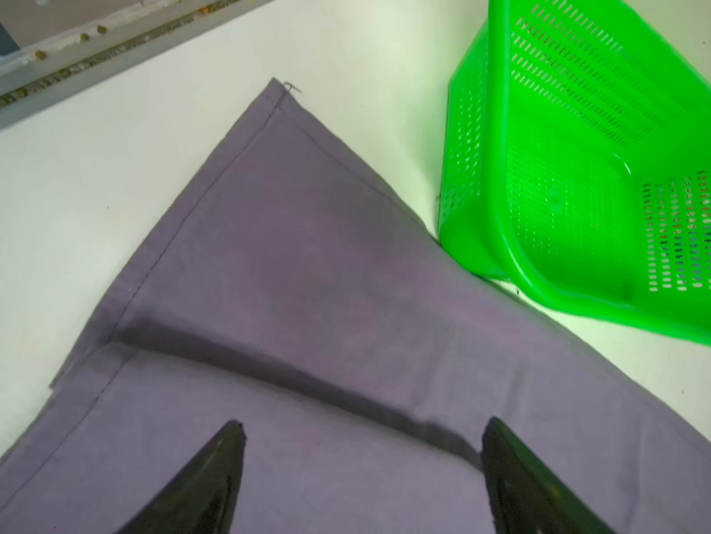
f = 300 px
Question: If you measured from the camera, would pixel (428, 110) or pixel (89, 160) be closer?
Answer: pixel (89, 160)

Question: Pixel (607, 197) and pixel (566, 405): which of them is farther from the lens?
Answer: pixel (607, 197)

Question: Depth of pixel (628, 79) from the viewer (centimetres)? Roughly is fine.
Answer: around 30cm

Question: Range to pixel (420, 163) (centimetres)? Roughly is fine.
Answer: around 27cm

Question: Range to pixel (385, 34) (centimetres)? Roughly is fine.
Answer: around 28cm

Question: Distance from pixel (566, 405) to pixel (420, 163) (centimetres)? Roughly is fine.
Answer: around 27cm

